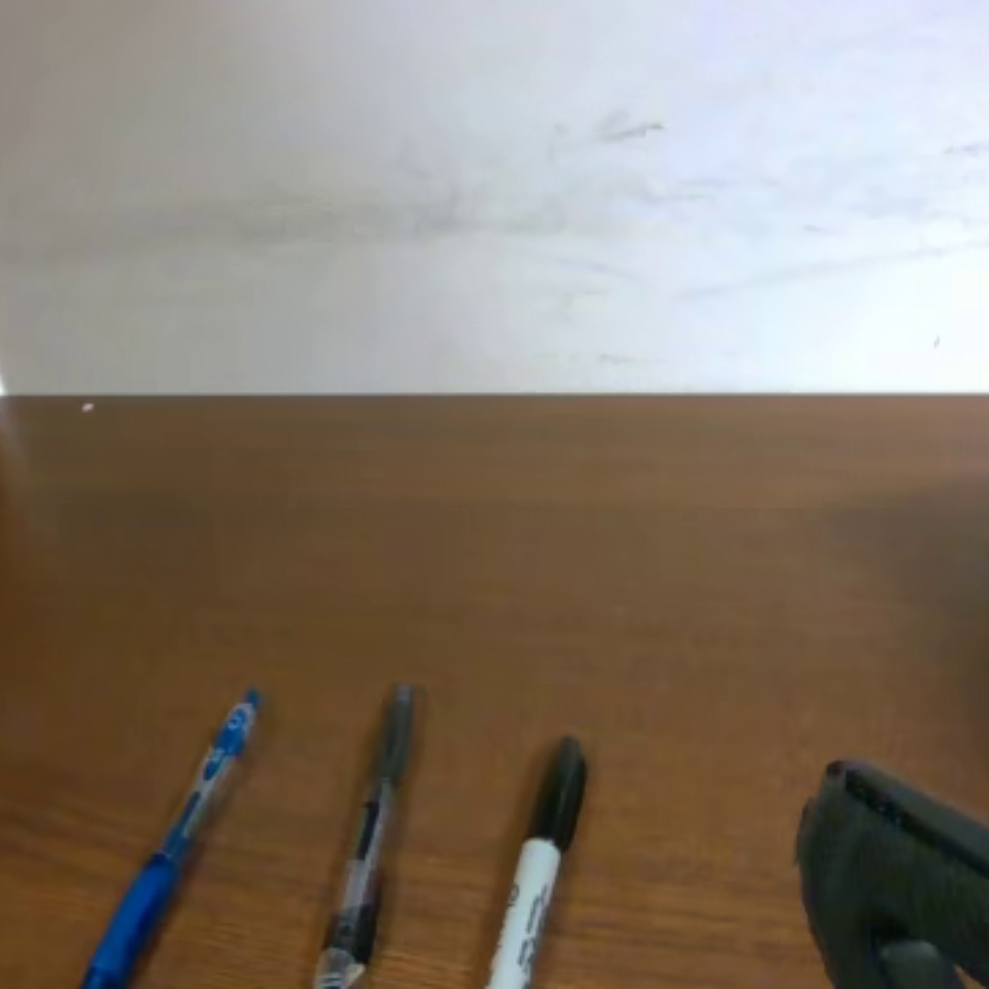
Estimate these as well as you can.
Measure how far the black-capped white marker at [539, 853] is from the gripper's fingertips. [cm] 20.5 centimetres.
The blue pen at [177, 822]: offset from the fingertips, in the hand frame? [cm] Left: 7.4 centimetres; down: 17.2 centimetres; forward: 16.3 centimetres.
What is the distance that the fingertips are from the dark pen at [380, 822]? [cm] 22.1 centimetres.
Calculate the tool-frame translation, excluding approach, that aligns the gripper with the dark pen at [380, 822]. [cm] Left: 0.1 centimetres; down: 16.1 centimetres.
